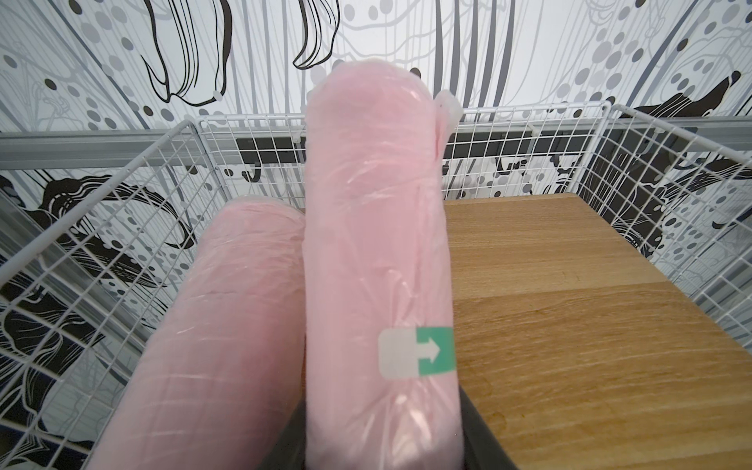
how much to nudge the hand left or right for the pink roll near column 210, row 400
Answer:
Left 0.052 m.
